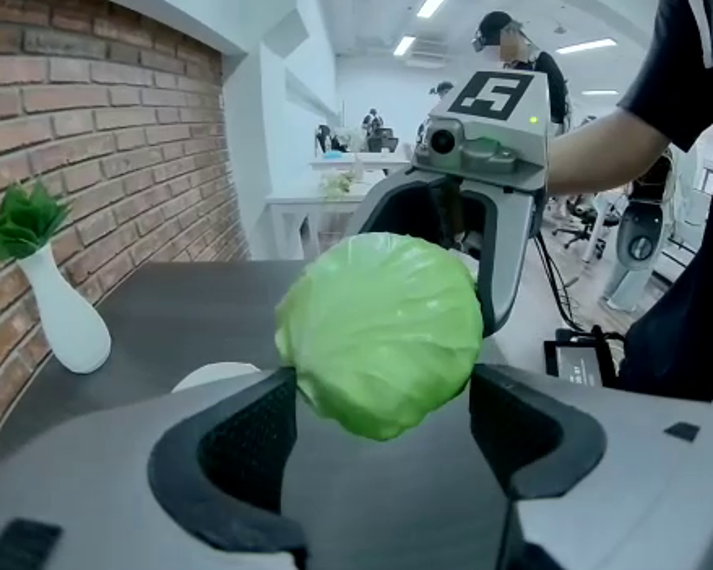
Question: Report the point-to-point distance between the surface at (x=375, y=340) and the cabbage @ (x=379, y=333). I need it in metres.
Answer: 0.002

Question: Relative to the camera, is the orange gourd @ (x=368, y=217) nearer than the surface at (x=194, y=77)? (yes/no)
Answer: not found

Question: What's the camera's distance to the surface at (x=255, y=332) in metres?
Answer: 0.402

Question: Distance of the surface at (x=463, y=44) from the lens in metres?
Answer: 3.344

